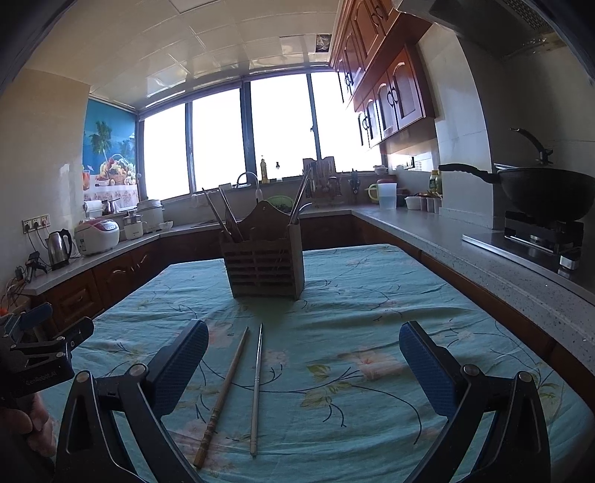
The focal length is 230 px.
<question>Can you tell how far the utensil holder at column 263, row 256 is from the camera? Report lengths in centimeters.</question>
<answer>About 41.1 cm</answer>
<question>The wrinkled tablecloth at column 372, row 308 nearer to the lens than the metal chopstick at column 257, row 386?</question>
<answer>No</answer>
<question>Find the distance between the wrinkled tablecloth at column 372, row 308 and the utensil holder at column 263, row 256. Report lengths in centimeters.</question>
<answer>About 21.1 cm</answer>
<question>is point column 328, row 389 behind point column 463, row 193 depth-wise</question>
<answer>No</answer>
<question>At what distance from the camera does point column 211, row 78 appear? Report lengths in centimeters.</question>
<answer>About 172.4 cm</answer>
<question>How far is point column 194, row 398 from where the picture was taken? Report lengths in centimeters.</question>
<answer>About 19.3 cm</answer>
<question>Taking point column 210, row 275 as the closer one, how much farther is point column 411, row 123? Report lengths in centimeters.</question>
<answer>About 30.2 cm</answer>
